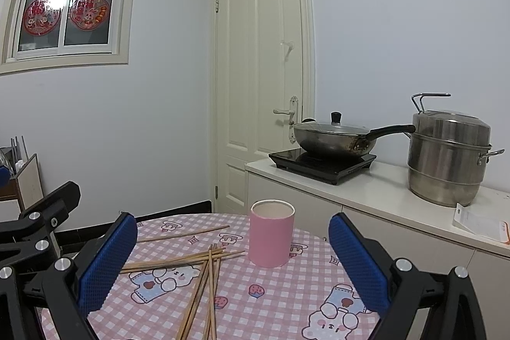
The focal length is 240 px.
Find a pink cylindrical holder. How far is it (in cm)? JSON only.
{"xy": [271, 232], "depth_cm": 38.6}
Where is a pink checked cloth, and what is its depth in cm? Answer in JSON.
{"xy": [271, 332], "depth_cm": 25.1}
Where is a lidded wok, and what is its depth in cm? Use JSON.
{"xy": [334, 137], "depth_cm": 68.9}
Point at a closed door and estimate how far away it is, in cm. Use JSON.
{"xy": [259, 68], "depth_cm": 144.5}
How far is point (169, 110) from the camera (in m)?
1.76
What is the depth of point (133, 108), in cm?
159.8
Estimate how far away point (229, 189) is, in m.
1.87
